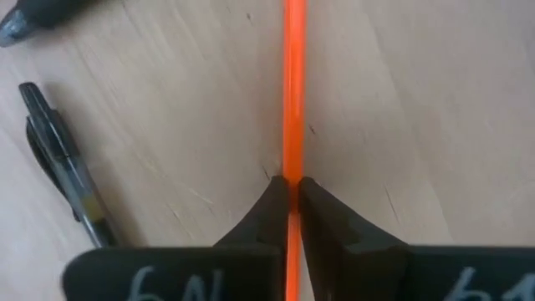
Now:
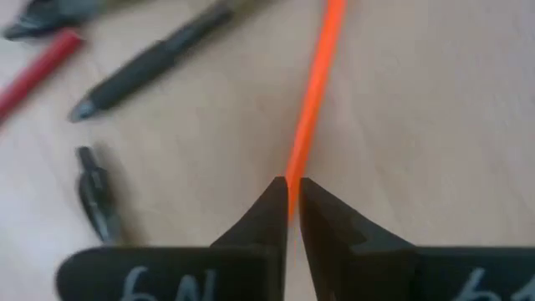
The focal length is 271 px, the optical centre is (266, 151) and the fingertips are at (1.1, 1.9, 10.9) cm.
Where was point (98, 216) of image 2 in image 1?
[58, 168]
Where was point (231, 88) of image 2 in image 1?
out of view
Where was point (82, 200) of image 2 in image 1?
[35, 149]
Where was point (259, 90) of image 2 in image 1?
out of view
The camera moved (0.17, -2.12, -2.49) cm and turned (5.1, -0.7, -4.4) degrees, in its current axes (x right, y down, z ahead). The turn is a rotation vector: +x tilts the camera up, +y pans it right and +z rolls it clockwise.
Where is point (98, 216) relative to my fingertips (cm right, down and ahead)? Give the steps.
Same point in image 1: (58, 168)
Lens distortion: small
With the camera's turn undone = (58, 168) rotated by (-5.1, 0.7, 4.4) degrees = (60, 176)
Parallax in y = 176 - 216 = -40 px
Pixels from centre = 176 - 151 = 25 px
Depth = (focal length * move down - pixels from centre * move ahead) / parallax = (271 * (-2.12) - 25 * (-2.49)) / (-40) = (-574.52 - (-62.25)) / (-40) = -512.27 / (-40) = 12.8 cm
Right of the camera = (x - centre x) * depth / focal length = (98 - 266) * 12.8 / 271 = -7.9 cm
Down from the camera = (y - centre y) * depth / focal length = (216 - 151) * 12.8 / 271 = 3.1 cm
Offset = (right, down, depth) - fingertips = (-7.9, 3.1, 12.8) - (1.1, 1.9, 10.9) = (-9.0, 1.2, 1.9) cm
Would closing now pinch that exact spot? no
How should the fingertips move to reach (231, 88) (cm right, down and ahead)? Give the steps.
Same point in image 1: out of view, so can't triangulate
Estimated depth ≈ 11.9 cm
Right of the camera = (x - centre x) * depth / focal length = (231 - 266) * 11.9 / 271 = -1.5 cm
Down from the camera = (y - centre y) * depth / focal length = (88 - 151) * 11.9 / 271 = -2.8 cm
Offset = (right, down, depth) - fingertips = (-1.5, -2.8, 11.9) - (1.1, 1.9, 10.9) = (-2.6, -4.7, 1.0) cm
Would closing now pinch that exact spot? no
